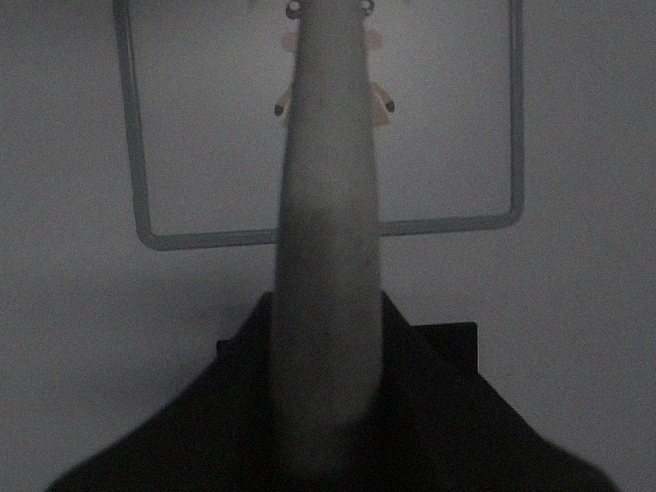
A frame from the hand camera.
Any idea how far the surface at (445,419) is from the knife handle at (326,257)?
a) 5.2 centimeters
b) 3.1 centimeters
b
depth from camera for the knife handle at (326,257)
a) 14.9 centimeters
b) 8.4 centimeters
b
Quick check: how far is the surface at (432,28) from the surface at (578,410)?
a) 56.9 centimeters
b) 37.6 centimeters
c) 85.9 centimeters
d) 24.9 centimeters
d
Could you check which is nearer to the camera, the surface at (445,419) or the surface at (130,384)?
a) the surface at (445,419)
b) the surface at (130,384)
a
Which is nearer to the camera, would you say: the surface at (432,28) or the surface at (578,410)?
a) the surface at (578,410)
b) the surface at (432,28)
b
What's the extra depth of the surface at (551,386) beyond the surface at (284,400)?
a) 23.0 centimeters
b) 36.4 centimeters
a
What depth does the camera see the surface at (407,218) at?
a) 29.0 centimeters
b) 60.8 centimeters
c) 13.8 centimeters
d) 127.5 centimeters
a
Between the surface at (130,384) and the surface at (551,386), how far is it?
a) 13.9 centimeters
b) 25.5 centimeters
b
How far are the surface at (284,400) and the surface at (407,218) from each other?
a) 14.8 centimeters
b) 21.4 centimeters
b
